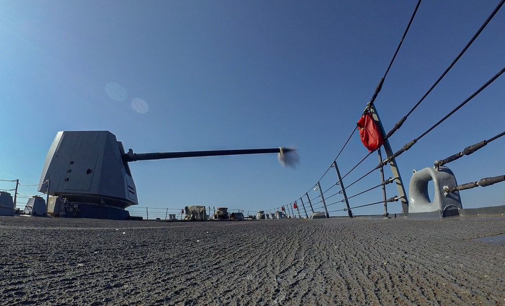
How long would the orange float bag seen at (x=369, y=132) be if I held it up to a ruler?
1.3 feet
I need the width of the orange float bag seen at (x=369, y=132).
0.7 feet
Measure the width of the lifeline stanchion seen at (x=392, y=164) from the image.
0.2 feet
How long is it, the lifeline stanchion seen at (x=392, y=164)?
3.9 feet
